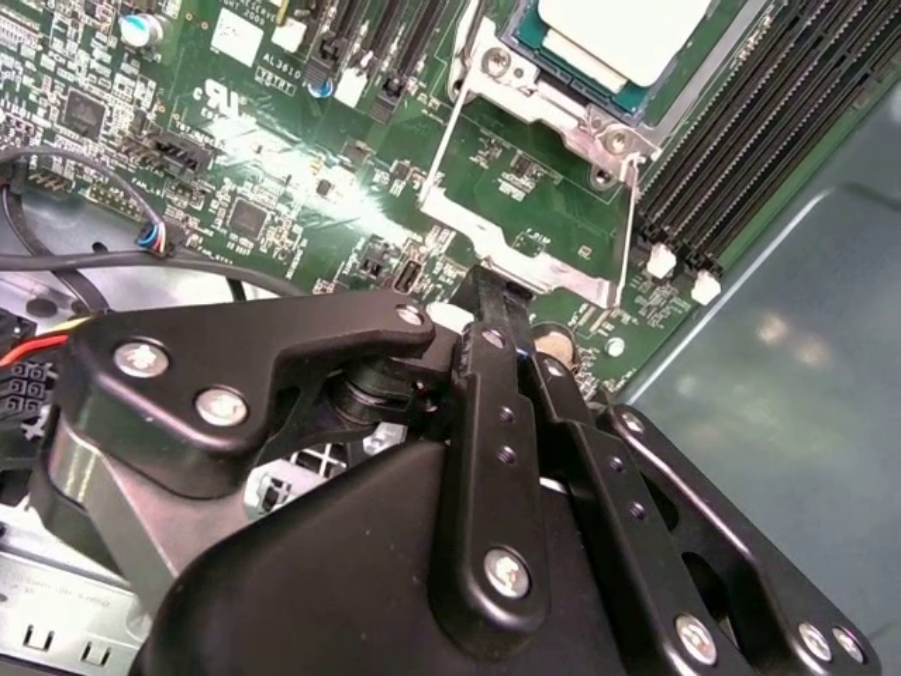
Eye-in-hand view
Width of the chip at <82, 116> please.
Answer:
Probably around 0.5 inches.
